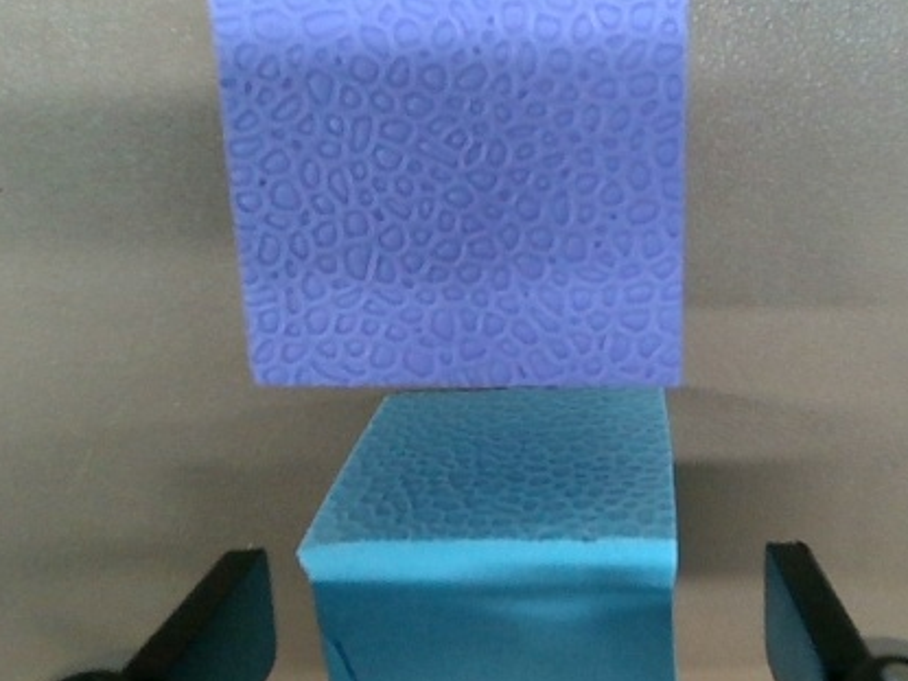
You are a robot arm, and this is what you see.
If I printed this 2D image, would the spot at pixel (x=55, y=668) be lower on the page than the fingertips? Yes.
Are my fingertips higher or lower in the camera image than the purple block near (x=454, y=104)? Lower.
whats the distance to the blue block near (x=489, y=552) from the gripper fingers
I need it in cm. 4.8cm.
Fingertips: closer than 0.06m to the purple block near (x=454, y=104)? No.
